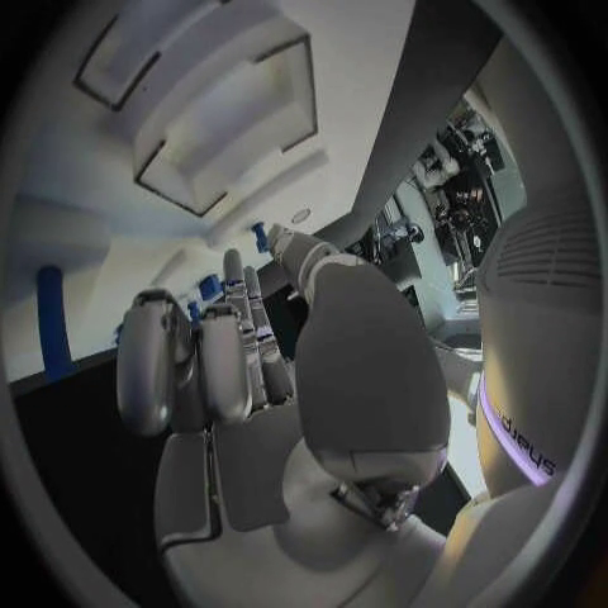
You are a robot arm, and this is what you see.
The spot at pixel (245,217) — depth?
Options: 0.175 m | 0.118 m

0.118 m

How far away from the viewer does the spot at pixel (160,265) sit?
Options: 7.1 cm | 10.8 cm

10.8 cm

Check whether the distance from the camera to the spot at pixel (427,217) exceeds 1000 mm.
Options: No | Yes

Yes

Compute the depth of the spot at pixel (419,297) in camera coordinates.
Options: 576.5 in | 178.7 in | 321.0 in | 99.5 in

99.5 in

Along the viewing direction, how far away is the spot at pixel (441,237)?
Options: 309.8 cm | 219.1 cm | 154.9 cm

219.1 cm

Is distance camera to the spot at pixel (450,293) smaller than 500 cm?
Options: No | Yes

Yes

